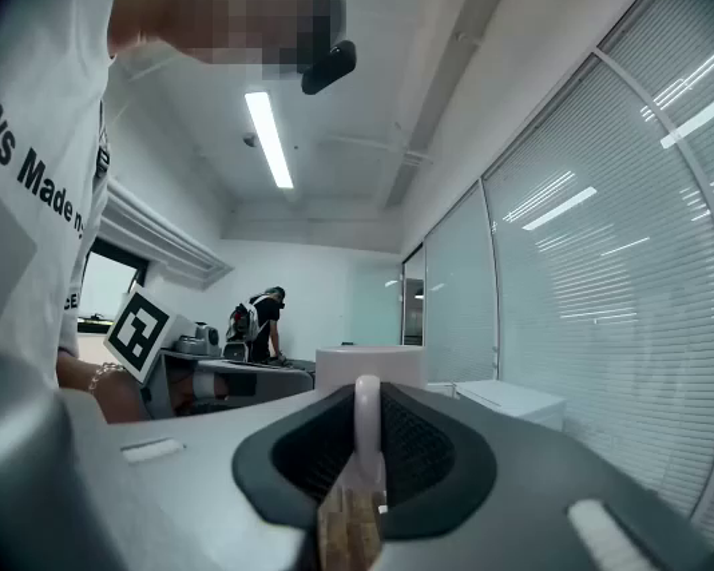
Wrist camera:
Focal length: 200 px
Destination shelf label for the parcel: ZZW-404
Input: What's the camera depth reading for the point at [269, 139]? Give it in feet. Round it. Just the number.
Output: 5
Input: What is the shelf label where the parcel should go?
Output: ZZW-404
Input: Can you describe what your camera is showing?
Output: A gripper with black fingers is at a light-coloured object, with someone in a white printed shirt close by on the left and another person wearing a backpack further back in the room.
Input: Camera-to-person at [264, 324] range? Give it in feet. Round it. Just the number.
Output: 7
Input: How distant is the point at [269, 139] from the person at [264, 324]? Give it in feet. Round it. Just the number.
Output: 6
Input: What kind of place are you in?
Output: An indoor office-like room with white walls and glass partitions with blinds.
